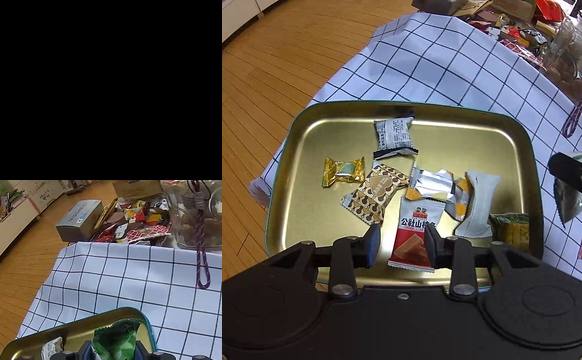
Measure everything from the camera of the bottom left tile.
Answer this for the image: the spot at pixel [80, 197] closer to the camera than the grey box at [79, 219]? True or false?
False

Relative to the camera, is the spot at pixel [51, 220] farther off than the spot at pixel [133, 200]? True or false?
True

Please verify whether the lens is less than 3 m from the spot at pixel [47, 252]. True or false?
True

